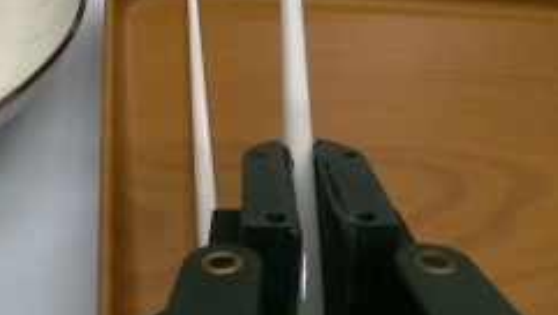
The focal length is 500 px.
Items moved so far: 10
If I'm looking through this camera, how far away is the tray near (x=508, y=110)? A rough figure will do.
About 22 cm
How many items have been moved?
10 items have been moved so far.
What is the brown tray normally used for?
Carrying or holding items
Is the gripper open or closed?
Nearly closed
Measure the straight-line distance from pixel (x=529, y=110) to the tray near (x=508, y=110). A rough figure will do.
About 1 cm
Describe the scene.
A dark two-fingered gripper reaches over a brown, wood-look tray with two thin white sticks, one of them between its fingers. Part of a white dish with a dark rim shows at the upper left, above a pale grey surface.
